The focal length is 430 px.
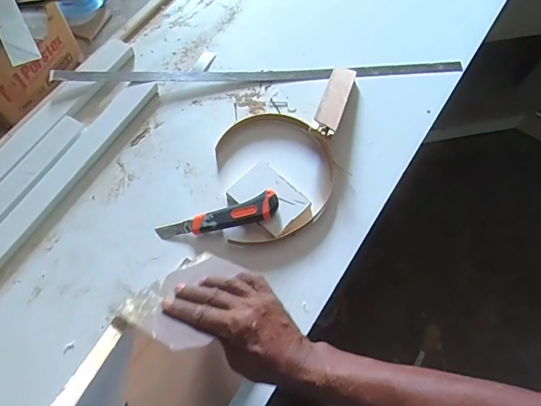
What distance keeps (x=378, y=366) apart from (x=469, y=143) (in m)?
1.196

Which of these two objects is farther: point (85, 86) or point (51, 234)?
point (85, 86)

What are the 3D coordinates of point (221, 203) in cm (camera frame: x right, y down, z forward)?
(-7.8, 0.1, 68.5)

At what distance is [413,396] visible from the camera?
387mm

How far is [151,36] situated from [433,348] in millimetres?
1215

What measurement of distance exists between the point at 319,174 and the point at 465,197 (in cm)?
93.7

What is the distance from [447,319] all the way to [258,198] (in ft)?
3.401

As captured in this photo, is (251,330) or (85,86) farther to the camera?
(85,86)

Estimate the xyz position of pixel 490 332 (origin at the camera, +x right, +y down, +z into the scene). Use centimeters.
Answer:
(75.2, 44.1, 146.7)

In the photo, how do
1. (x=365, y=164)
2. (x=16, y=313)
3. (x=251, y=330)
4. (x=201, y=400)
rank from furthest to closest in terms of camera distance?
(x=365, y=164)
(x=16, y=313)
(x=201, y=400)
(x=251, y=330)

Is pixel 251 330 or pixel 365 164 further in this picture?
pixel 365 164

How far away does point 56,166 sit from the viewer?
0.695 m

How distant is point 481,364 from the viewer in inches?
55.63

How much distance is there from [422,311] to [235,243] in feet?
3.208

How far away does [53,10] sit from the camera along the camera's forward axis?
1605 mm

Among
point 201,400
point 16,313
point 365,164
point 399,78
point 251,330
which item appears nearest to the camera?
point 251,330

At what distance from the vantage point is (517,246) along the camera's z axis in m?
1.393

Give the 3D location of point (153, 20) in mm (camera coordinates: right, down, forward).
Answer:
(-230, -359, 848)

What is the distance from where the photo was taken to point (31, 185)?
0.680m

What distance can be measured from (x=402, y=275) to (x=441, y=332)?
21.3 cm

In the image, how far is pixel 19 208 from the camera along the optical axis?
2.173 feet

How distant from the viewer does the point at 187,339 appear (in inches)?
17.39

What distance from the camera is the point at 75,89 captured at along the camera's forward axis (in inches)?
29.33
